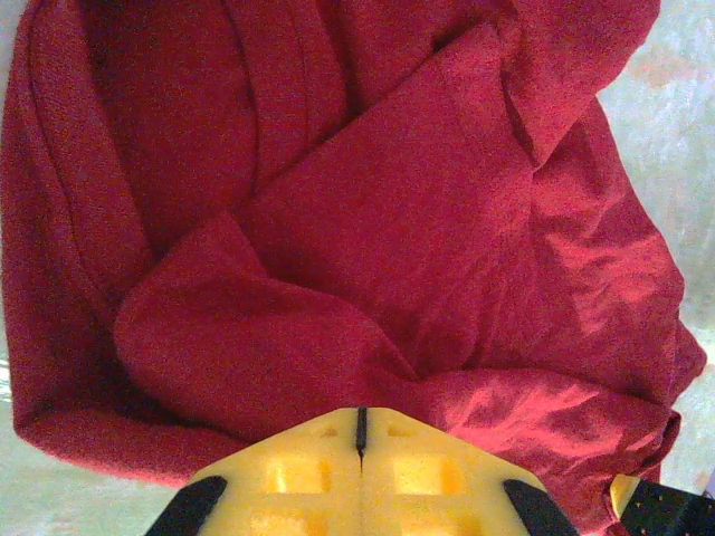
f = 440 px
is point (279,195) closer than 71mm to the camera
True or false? False.
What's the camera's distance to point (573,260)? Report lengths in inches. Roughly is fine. Maybe 11in.
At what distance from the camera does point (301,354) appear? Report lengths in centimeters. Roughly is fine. Roughly 16cm from the viewpoint.
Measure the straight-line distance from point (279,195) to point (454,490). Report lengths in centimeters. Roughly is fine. I get 12cm.
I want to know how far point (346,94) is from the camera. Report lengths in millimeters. That's 172mm.
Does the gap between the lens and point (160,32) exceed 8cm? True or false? True.
